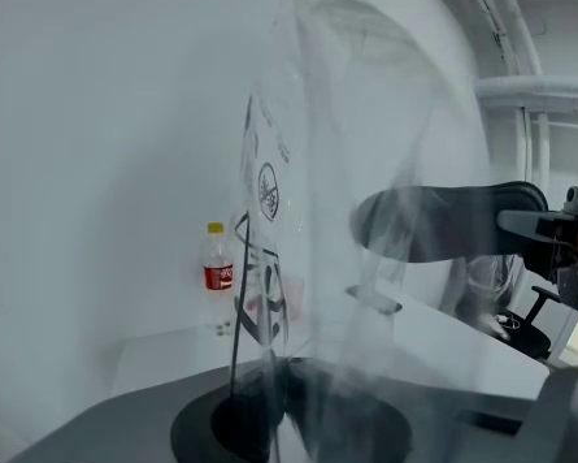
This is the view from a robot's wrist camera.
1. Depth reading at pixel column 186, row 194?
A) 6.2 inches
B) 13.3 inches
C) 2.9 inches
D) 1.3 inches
B
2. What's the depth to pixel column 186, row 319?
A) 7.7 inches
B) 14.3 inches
B
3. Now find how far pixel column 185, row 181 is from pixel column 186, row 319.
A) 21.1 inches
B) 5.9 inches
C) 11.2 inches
C
